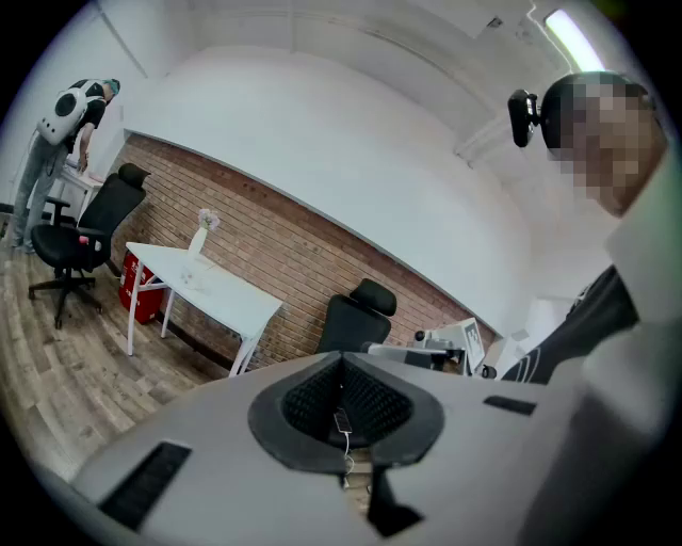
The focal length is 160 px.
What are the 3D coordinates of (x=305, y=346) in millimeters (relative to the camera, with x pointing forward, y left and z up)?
(1181, 285, -574)

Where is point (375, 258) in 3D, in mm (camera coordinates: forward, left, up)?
(1262, -270, 113)

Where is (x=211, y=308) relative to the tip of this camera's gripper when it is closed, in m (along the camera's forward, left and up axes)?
(0.409, 0.513, -0.086)

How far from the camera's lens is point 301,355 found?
1.176m

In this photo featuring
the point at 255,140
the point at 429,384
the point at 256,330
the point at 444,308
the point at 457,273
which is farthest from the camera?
the point at 444,308

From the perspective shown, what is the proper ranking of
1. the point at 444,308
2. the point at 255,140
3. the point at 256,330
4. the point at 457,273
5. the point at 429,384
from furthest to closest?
the point at 444,308 → the point at 457,273 → the point at 255,140 → the point at 256,330 → the point at 429,384

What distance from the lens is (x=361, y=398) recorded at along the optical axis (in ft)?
0.273

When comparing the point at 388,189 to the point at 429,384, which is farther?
the point at 388,189

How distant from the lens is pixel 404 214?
45.04 inches

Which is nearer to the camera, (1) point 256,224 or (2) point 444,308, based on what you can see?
(1) point 256,224

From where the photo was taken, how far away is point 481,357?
18.5 cm

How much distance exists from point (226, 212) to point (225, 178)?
0.303 m

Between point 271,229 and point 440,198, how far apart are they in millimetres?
1423

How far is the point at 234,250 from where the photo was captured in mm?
1065

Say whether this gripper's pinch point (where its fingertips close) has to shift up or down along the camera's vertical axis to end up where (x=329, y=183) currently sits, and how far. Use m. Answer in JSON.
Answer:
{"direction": "up", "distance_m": 0.672}

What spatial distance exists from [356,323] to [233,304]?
0.780m

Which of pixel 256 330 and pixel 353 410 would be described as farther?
pixel 256 330

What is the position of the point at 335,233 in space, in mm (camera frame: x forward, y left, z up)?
(1197, 50, 302)

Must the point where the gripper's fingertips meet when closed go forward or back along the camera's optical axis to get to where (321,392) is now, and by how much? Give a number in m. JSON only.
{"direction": "back", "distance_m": 0.027}

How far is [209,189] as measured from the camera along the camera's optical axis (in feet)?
3.283

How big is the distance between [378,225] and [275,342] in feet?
3.855

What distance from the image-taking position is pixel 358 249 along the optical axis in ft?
4.046

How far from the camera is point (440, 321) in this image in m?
1.412

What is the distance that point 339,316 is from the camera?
107.7cm

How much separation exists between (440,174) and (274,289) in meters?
1.736

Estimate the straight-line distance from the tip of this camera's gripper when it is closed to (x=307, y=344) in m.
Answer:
1.221

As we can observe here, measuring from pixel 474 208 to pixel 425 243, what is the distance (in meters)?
0.801
